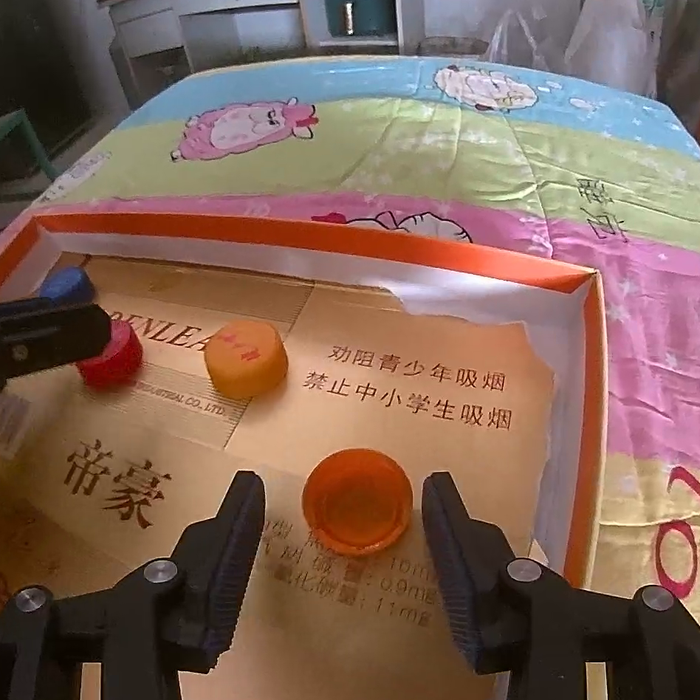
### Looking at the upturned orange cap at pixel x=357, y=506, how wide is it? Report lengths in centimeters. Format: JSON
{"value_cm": 3.1}

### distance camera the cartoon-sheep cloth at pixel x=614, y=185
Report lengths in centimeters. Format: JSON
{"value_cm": 22.7}

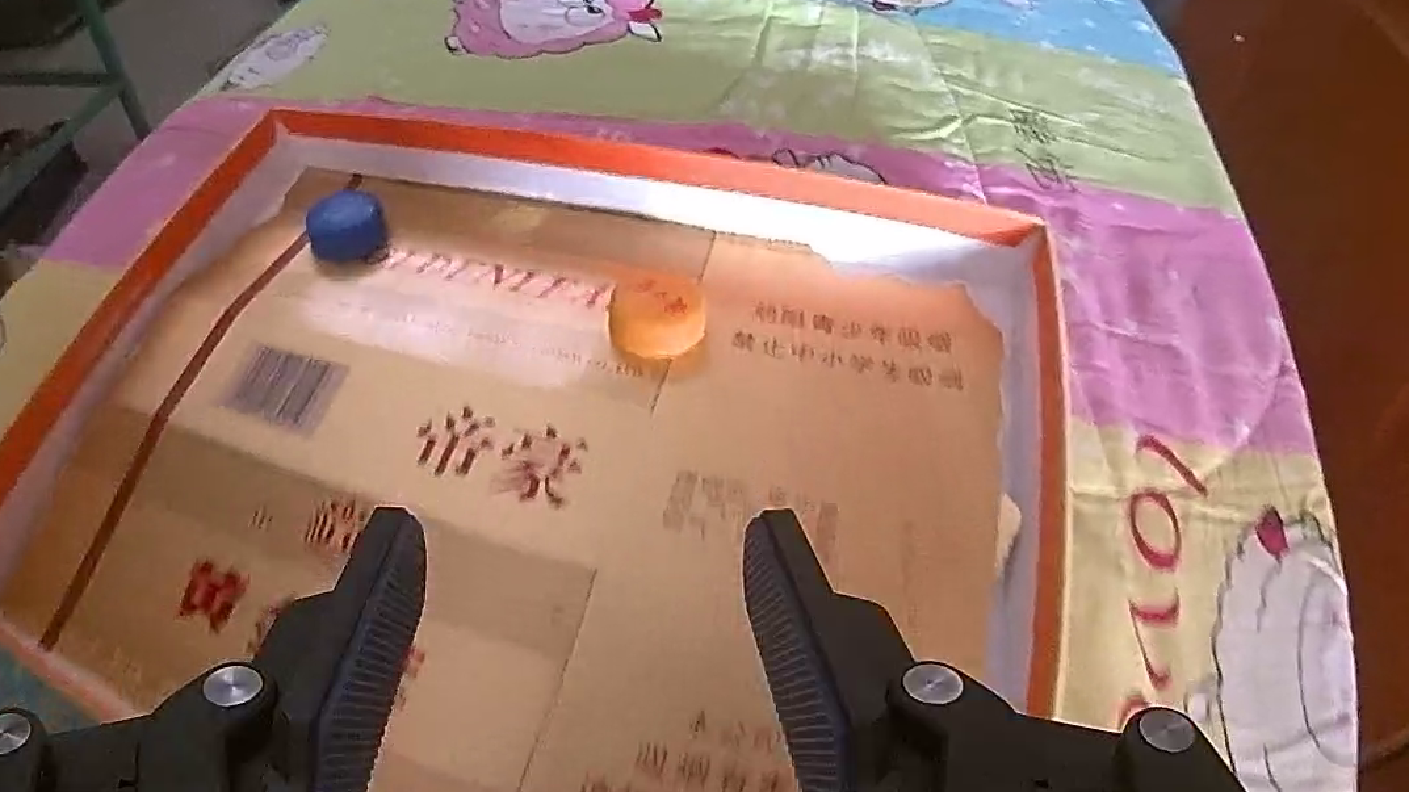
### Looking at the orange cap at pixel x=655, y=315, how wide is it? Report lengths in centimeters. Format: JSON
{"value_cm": 2.9}

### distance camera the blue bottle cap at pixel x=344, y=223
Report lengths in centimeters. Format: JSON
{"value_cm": 28.4}

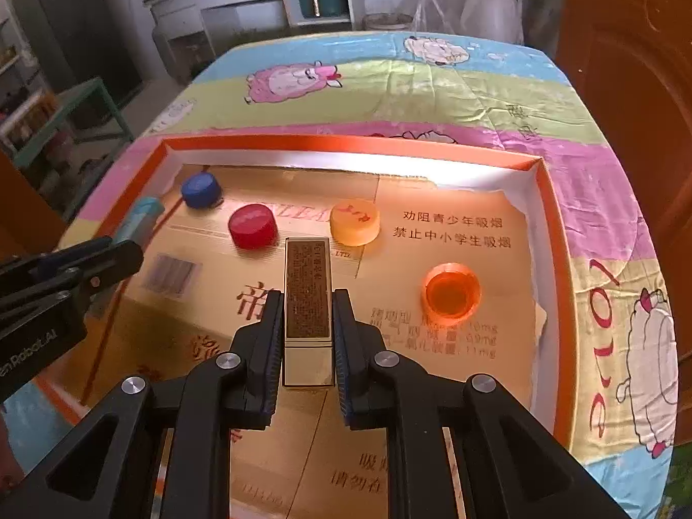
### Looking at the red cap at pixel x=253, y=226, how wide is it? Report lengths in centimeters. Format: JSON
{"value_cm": 2.9}

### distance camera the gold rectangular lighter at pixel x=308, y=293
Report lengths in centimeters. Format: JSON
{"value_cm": 11.3}

